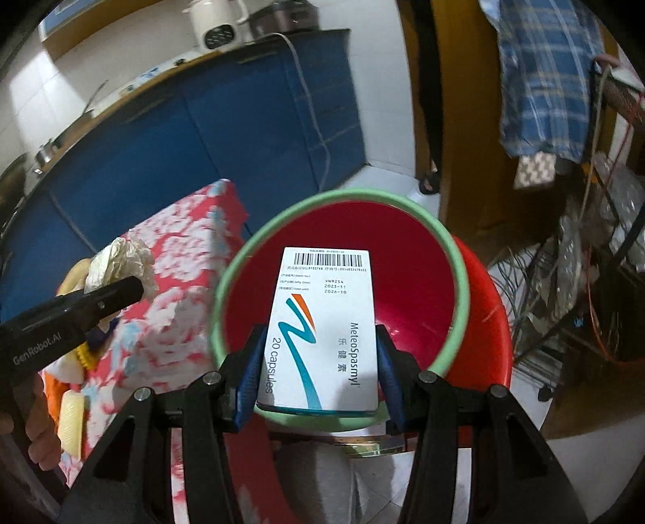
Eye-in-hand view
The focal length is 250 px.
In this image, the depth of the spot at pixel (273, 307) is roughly 11.5cm.
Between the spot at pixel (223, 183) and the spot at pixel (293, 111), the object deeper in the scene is the spot at pixel (293, 111).
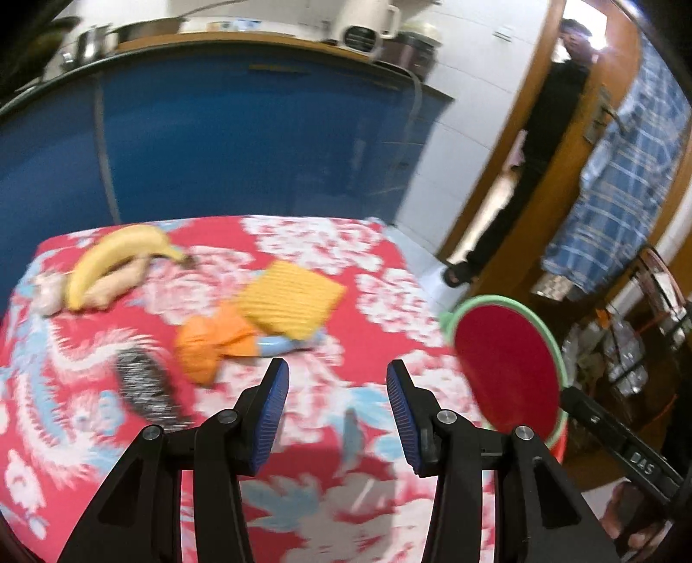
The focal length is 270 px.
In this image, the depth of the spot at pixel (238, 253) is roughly 28.0cm.
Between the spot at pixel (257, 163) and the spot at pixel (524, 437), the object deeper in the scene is the spot at pixel (257, 163).
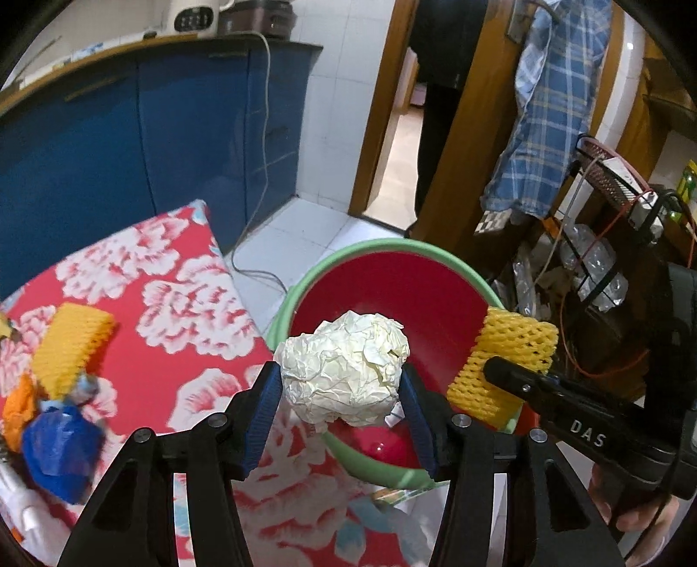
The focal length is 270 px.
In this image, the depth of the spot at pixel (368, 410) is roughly 10.7cm.
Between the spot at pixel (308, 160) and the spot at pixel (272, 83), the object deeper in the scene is the spot at pixel (308, 160).
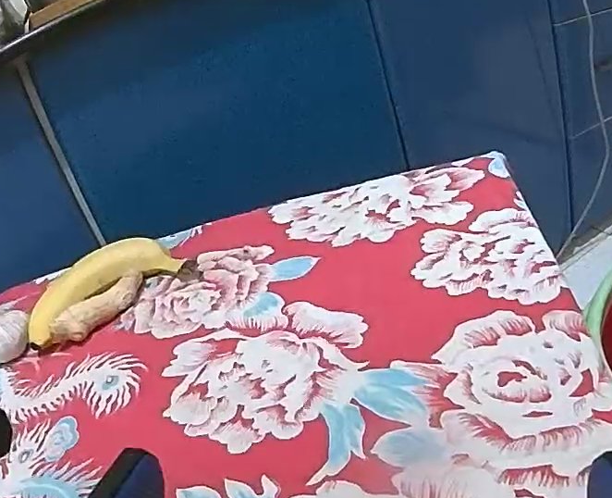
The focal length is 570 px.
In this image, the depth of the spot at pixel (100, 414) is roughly 34.3cm.
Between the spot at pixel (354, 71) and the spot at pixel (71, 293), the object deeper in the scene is the spot at pixel (354, 71).
